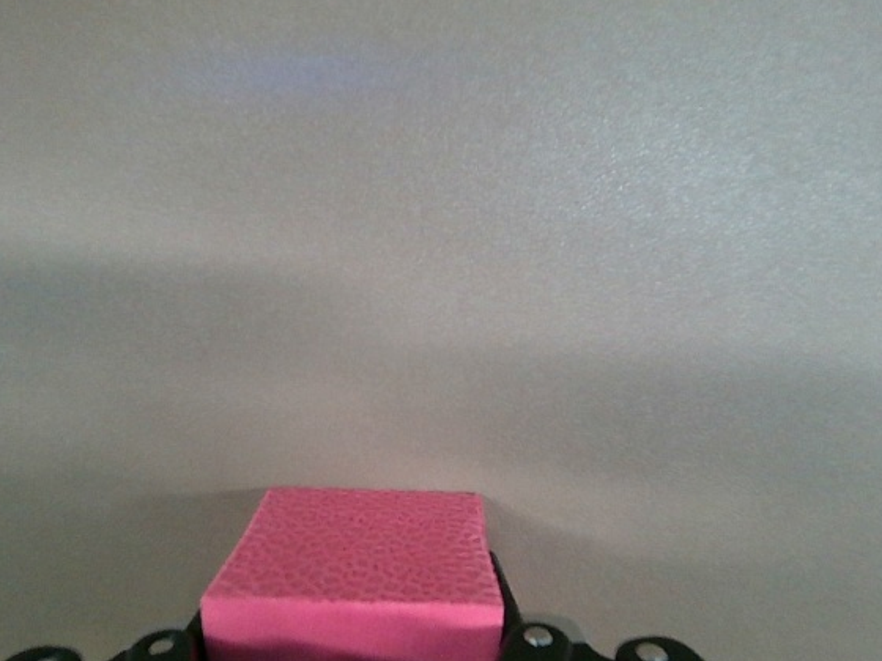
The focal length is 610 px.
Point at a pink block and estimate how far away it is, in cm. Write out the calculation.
Position in the image: (352, 612)
Edges: (202, 609), (503, 609)
Size in pixels = 503 - 202 = 301 px
Physical size ≈ 5.6 cm
Depth = focal length × physical size / size in pixels = 610 × 5.6 / 301 = 11.3 cm
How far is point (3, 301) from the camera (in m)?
0.16
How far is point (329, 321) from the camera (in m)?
0.16
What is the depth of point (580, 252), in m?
0.16
